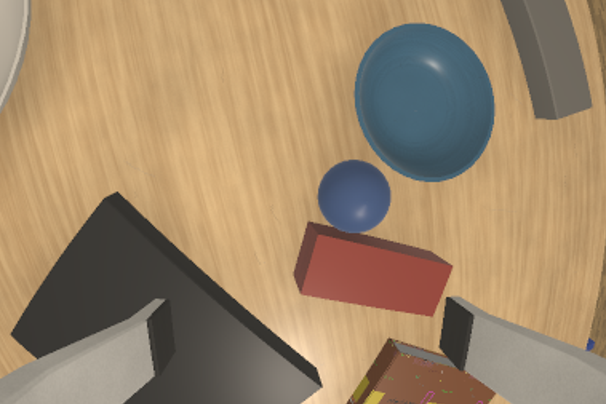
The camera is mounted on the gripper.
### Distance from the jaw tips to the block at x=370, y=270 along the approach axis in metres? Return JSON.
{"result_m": 0.089}

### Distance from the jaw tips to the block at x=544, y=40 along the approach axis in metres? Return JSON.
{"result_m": 0.087}

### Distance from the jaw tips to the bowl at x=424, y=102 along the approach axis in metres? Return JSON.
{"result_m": 0.109}

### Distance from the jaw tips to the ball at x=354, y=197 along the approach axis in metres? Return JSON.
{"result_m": 0.070}

